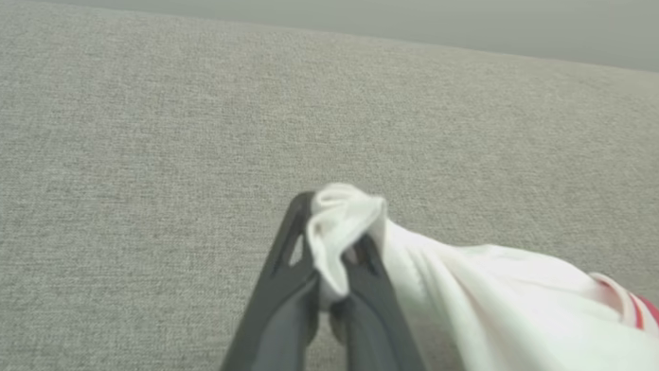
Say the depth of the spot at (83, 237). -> 18.2 cm
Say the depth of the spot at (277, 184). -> 22.6 cm
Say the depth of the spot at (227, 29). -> 34.4 cm
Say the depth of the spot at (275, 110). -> 26.8 cm
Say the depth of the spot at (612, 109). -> 37.6 cm
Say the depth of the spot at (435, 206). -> 23.9 cm
